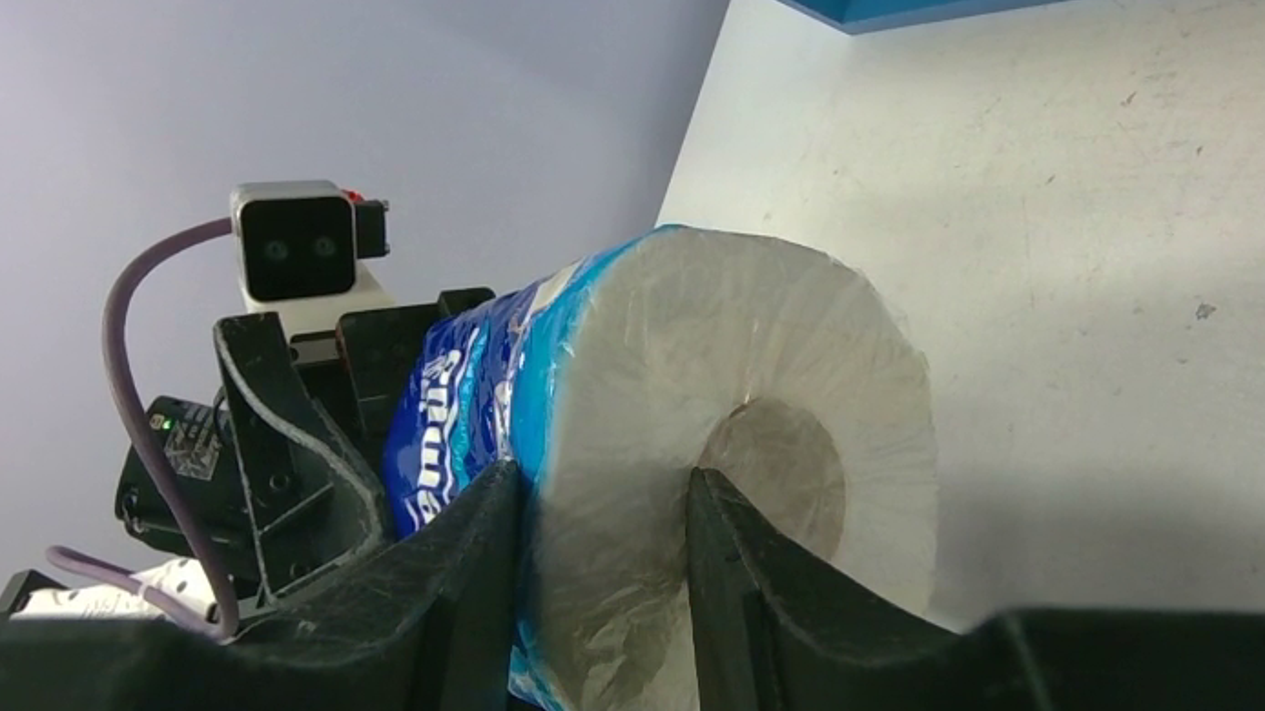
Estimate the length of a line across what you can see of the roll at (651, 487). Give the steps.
Real span ≈ 8.6 cm
Opposite edges: (522, 580), (890, 317)
Span in the image = √((890 - 522)² + (580 - 317)²) = 452 px
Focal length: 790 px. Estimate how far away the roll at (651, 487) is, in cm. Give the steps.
Depth = focal length · real span / span in the image = 790 · 8.6 / 452 = 15.0 cm
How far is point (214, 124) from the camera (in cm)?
64.6
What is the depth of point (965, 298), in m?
0.310
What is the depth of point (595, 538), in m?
0.135
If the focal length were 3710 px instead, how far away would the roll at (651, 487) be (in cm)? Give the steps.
Depth = focal length · real span / span in the image = 3710 · 8.6 / 452 = 70.6 cm
